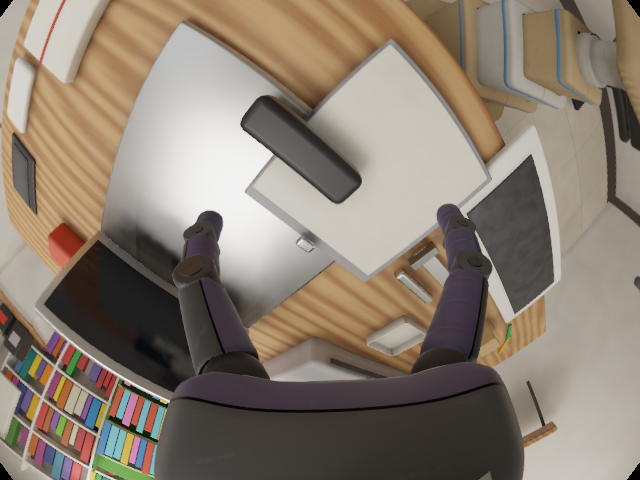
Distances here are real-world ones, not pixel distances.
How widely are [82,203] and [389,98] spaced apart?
0.66m

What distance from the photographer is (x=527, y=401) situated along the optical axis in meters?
1.08

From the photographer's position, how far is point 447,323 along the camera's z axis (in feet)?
0.20

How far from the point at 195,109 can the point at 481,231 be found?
1.699 feet

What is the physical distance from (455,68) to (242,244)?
449mm

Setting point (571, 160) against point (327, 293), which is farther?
point (571, 160)

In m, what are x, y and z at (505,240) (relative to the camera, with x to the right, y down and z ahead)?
(0.386, 0.001, 0.382)

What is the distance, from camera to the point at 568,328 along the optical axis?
1117mm

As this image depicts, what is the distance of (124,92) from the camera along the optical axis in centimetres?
23.8

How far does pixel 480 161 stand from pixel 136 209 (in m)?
0.60

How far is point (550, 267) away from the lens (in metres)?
0.44

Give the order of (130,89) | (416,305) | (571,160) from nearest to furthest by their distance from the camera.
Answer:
(130,89)
(416,305)
(571,160)

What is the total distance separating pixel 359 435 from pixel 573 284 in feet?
8.89

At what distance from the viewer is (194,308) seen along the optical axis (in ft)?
0.22

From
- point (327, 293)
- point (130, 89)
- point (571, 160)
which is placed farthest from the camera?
point (571, 160)

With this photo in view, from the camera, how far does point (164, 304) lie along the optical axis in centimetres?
40.8

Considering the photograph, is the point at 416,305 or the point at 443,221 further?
the point at 416,305

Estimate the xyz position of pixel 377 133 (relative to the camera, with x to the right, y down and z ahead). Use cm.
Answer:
(7.4, -13.7, 27.5)

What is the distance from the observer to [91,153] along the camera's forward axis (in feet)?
0.94

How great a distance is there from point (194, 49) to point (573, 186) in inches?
93.91

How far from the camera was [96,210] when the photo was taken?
361 millimetres

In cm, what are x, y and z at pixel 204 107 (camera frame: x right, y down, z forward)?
(-15.9, -18.3, 26.1)

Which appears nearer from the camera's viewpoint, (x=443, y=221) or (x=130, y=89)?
(x=443, y=221)
